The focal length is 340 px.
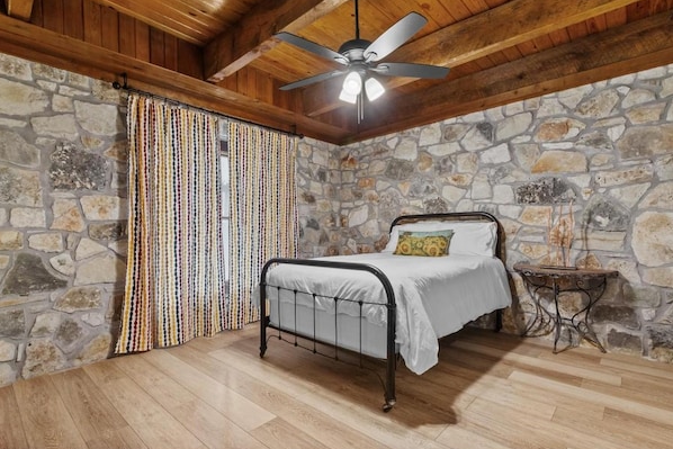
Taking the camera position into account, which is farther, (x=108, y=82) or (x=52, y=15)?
(x=108, y=82)

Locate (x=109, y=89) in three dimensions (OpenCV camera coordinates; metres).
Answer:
(-1.77, -1.05, 2.64)

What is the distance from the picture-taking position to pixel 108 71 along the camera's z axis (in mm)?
2631

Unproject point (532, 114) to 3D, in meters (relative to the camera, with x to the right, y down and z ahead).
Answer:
(1.78, -1.00, 3.01)

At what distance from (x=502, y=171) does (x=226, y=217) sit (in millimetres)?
2736

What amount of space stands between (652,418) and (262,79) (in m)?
3.70

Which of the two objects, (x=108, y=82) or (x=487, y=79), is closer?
(x=108, y=82)

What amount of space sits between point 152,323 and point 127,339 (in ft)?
0.65

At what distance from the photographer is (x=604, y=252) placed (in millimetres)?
2646

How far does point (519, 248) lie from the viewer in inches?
121

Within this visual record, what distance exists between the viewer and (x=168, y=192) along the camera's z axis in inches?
112

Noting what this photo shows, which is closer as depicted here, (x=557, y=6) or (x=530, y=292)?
(x=557, y=6)

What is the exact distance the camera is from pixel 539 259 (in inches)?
117

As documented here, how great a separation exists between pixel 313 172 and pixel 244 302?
176cm

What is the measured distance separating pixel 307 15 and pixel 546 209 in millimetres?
2491

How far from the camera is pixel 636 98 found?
252 cm

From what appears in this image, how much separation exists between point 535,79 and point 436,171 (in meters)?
1.21

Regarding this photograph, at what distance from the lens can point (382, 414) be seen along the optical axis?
1795 mm

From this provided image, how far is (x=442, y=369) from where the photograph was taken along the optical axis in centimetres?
235

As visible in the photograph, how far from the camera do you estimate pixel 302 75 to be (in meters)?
3.30

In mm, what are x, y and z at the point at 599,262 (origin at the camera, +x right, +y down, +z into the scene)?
(2114, 307, 2671)

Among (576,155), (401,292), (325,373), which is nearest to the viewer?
(401,292)

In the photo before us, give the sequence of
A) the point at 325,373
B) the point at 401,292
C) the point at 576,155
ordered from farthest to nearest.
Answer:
the point at 576,155 > the point at 325,373 > the point at 401,292
